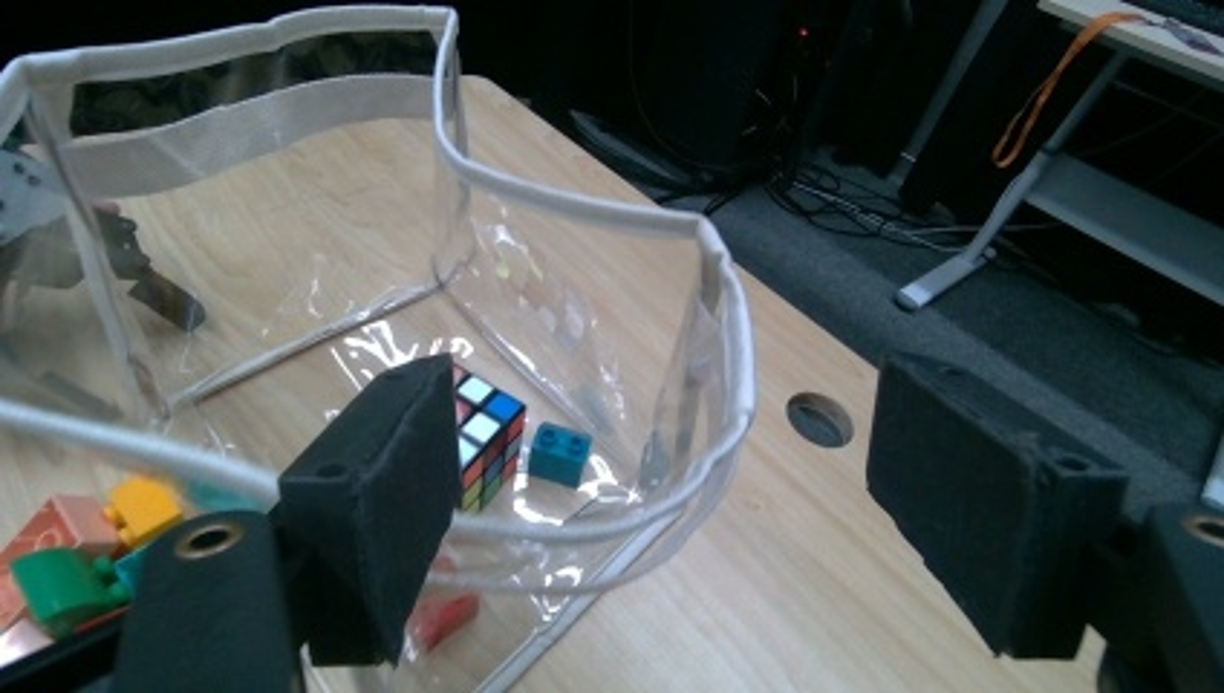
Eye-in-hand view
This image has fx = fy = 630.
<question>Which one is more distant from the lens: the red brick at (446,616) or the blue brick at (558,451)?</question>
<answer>The blue brick.</answer>
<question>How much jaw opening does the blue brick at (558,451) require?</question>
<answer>Roughly 0.032 m.</answer>
